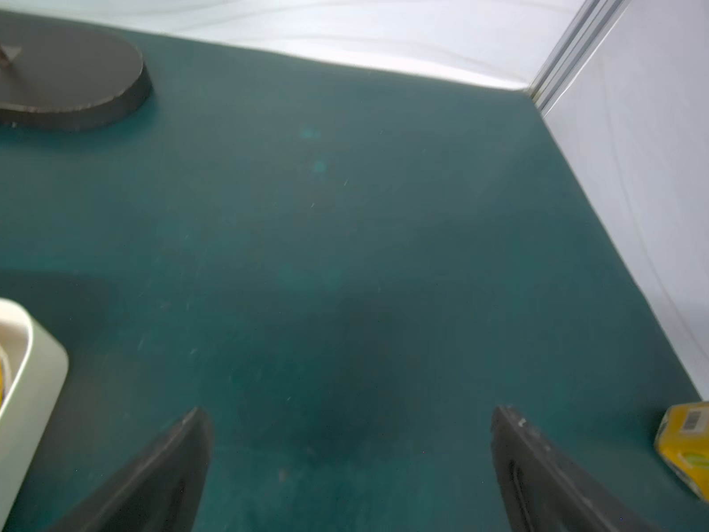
(1) How far does the hand need to go straight ahead to be even with the white storage box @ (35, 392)? I need it in centimetres. Round it. Use a full sentence.
Solution: Ignoring sideways offset, the white storage box is ahead of the fingertips along the approach axis by 4 centimeters.
(2) Side offset from my fingertips to the white storage box? I need it in centimetres. Round it. Use a full sentence.
Solution: The left/right gap between the gripper fingers and the white storage box measures 15 centimeters to the left.
